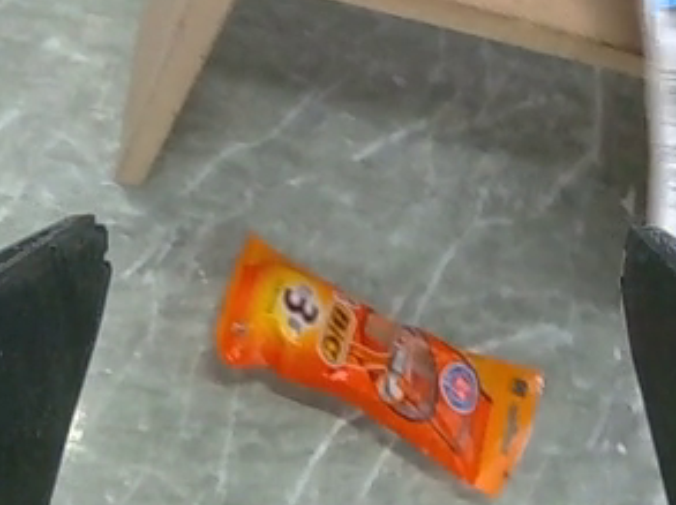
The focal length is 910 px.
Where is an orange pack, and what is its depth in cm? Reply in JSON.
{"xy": [460, 404], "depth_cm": 47.0}
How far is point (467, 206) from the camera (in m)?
0.551
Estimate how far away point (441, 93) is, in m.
0.579
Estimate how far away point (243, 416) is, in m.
0.445
